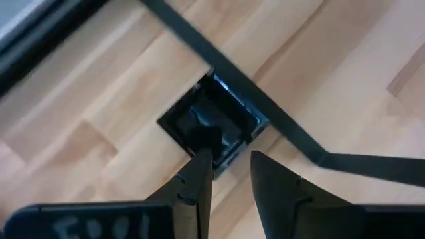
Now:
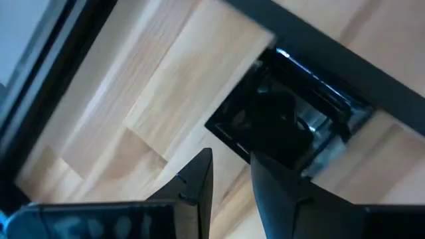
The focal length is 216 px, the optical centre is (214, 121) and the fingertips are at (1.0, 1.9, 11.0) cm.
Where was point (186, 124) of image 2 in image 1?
[139, 121]
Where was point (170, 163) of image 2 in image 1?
[120, 153]
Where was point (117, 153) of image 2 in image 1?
[68, 141]
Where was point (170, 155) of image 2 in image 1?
[122, 146]
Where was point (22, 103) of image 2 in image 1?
out of view
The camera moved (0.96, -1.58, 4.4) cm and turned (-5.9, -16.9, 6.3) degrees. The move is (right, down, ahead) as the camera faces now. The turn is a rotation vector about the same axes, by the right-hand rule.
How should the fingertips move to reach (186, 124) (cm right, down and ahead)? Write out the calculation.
Match in image 1: (139, 121)
Lens distortion: small
Without the rotation = (139, 121) rotated by (5.9, 16.9, -6.3) degrees = (205, 104)
Disparity in y = 104 − 124 = -20 px
Pixels from centre = 104 − 121 = -17 px
Depth = (focal length × move down − pixels from centre × move ahead) / disparity = (216 × (-1.58) − (-17) × 4.4) / (-20) = (-341.28 − (-74.8)) / (-20) = -266.48 / (-20) = 13.3 cm
Right of the camera = (x − centre x) × depth / focal length = (186 − 214) × 13.3 / 216 = -1.7 cm
Down from the camera = (y − centre y) × depth / focal length = (124 − 121) × 13.3 / 216 = 0.2 cm
From the fingertips = (right, down, depth) − fingertips = (-1.7, 0.2, 13.3) − (1.0, 1.9, 11.0) = (-2.7, -1.7, 2.3) cm
If I closed now, would that point be between the fingertips? no
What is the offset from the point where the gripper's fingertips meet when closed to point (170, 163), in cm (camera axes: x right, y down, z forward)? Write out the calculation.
Match in image 1: (120, 153)
Lens distortion: small
Without the rotation = (120, 153) rotated by (5.9, 16.9, -6.3) degrees = (192, 135)
Disparity in y = 135 − 163 = -28 px
Pixels from centre = 135 − 121 = 14 px
Depth = (focal length × move down − pixels from centre × move ahead) / disparity = (216 × (-1.58) − 14 × 4.4) / (-28) = (-341.28 − 61.6) / (-28) = -402.88 / (-28) = 14.4 cm
Right of the camera = (x − centre x) × depth / focal length = (170 − 214) × 14.4 / 216 = -2.9 cm
Down from the camera = (y − centre y) × depth / focal length = (163 − 121) × 14.4 / 216 = 2.8 cm
From the fingertips = (right, down, depth) − fingertips = (-2.9, 2.8, 14.4) − (1.0, 1.9, 11.0) = (-3.9, 0.9, 3.4) cm
If I closed now, would that point be between the fingertips? no
